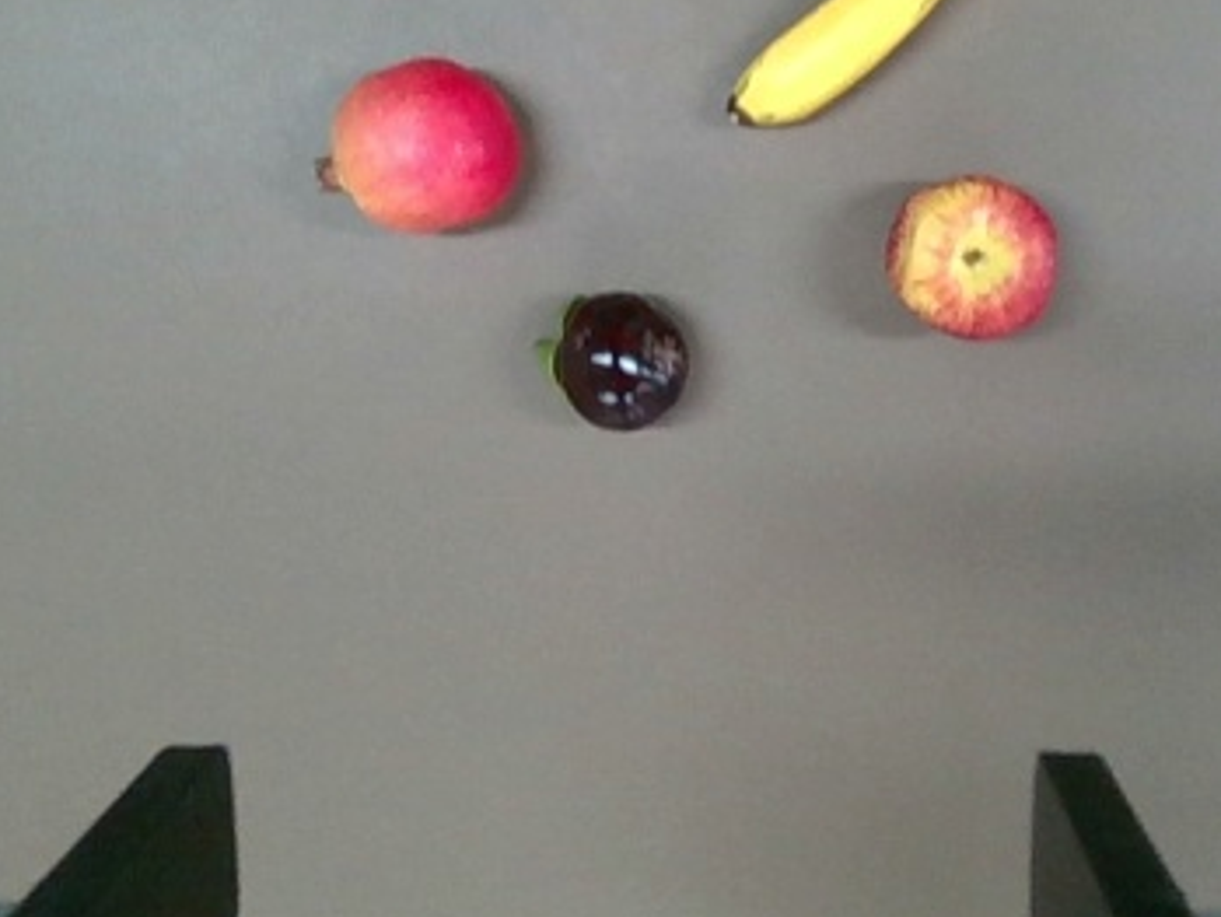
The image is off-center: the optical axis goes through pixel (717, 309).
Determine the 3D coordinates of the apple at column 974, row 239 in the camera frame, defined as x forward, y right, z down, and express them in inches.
(22.1, 4.2, -1.1)
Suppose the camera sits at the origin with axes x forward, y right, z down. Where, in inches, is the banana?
(23.0, 2.0, -4.4)
